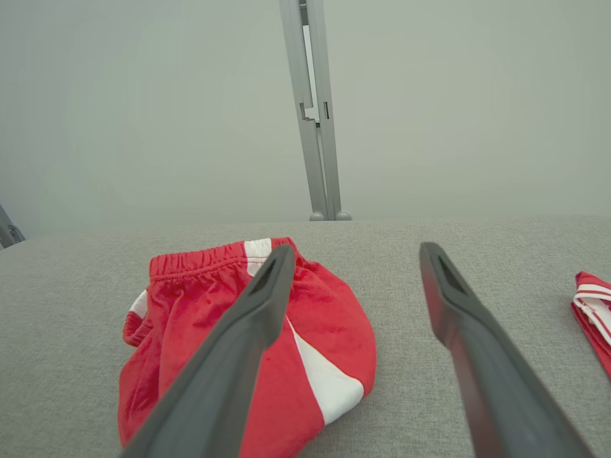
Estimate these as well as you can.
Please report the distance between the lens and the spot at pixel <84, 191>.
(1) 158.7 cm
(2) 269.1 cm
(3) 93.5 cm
(3) 93.5 cm
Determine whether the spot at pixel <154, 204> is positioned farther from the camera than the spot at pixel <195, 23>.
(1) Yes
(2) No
(1) Yes
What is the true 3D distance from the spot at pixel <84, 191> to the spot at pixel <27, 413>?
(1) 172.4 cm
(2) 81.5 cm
(2) 81.5 cm
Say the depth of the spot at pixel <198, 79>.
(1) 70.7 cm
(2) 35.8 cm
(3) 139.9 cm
(1) 70.7 cm
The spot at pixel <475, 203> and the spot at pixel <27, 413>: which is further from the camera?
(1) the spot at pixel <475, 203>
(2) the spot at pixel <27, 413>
(1) the spot at pixel <475, 203>
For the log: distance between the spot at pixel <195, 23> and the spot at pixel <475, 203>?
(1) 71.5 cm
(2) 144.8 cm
(1) 71.5 cm
